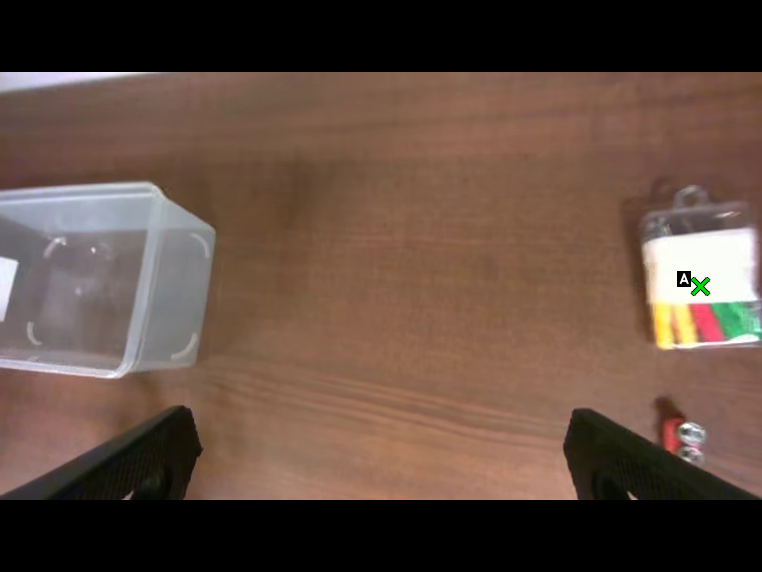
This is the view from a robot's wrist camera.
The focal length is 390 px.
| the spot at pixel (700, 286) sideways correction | Right: 24 cm. |
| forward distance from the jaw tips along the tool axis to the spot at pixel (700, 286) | 19 cm. |
